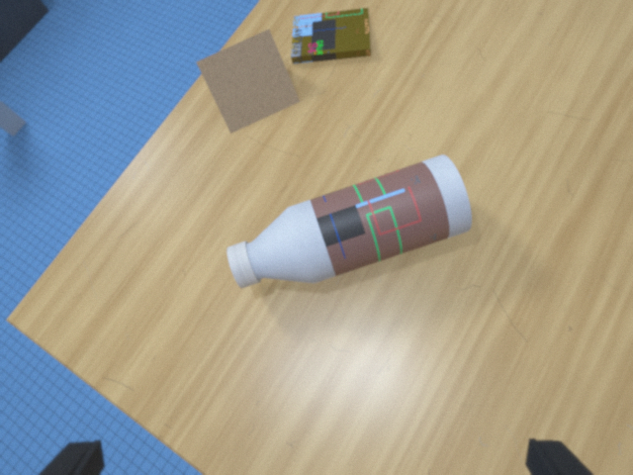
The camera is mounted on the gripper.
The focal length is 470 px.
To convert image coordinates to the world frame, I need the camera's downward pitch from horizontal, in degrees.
About 67 degrees
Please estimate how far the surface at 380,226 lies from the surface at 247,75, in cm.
About 18.4 cm
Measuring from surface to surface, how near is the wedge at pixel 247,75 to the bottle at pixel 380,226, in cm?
About 10.8 cm
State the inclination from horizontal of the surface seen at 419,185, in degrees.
About 3 degrees
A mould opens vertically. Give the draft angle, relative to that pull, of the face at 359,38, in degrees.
About 81 degrees
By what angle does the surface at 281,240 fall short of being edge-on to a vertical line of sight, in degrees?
About 65 degrees
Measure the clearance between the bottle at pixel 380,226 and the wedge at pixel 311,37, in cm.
About 13.2 cm
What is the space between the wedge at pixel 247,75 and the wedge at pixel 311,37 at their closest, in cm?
About 1.0 cm
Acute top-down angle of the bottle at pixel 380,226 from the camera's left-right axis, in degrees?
About 17 degrees
